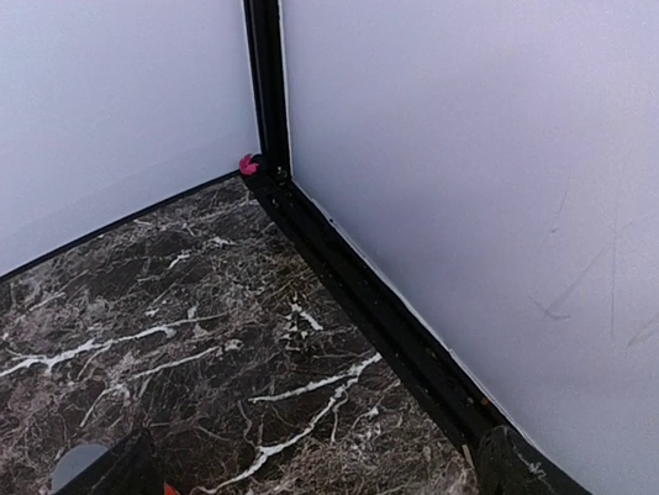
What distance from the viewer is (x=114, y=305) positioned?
39.0cm

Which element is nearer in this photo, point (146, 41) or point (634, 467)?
point (634, 467)

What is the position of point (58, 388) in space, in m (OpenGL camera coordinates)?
(-0.252, -0.133, -0.325)

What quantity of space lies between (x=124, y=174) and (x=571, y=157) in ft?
1.514

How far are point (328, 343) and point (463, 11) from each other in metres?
0.283

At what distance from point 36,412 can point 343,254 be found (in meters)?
0.350

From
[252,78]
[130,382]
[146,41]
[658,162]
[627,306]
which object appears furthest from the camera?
[252,78]

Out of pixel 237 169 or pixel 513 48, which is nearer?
pixel 513 48

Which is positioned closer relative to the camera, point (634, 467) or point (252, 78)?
point (634, 467)

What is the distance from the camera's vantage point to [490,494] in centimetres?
8.9

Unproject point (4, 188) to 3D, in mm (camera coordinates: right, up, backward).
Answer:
(-364, 65, -373)

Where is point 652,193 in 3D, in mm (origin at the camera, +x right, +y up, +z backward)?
(164, 27, -171)

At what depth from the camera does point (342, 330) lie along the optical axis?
1.232ft

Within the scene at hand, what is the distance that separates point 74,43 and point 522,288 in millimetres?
459

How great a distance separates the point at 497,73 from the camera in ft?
0.752

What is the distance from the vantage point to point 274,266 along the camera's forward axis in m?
0.425

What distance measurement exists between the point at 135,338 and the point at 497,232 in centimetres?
32.8

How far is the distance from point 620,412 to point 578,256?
11.9 centimetres

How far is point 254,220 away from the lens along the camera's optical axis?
1.543ft

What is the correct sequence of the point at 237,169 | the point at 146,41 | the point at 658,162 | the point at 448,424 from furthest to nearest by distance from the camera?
the point at 237,169, the point at 146,41, the point at 448,424, the point at 658,162

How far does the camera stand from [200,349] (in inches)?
14.20

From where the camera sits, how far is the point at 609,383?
9.17 inches

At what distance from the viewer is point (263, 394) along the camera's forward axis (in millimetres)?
334
